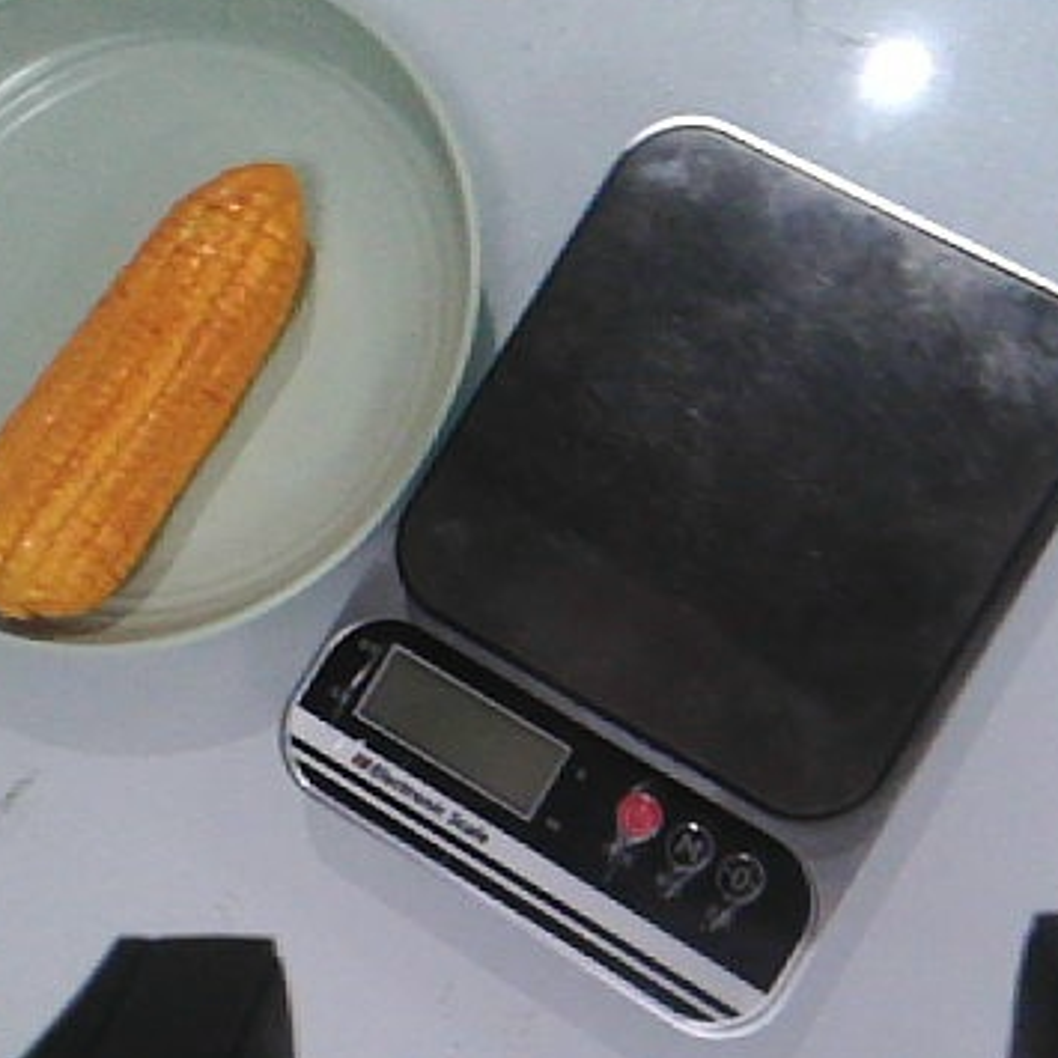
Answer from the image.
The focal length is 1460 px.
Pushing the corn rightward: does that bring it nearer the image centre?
yes
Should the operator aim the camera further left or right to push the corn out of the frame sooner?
right
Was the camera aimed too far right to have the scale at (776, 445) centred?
no
